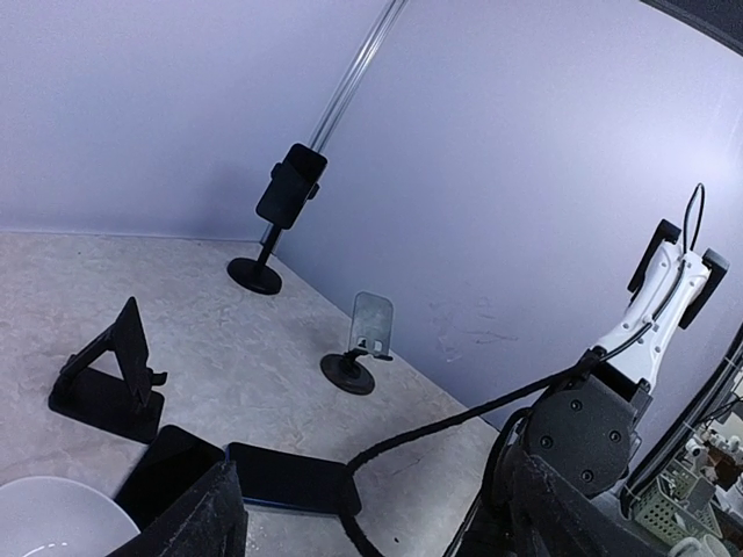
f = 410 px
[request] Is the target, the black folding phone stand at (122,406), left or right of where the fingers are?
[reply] Left, as far as I can tell.
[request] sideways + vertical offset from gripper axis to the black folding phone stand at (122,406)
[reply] Move the gripper 0.249 m left and 0.177 m down.
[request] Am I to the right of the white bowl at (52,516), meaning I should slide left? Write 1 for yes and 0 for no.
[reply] 1
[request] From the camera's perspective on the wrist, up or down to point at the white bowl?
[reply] Down, toward the white bowl.
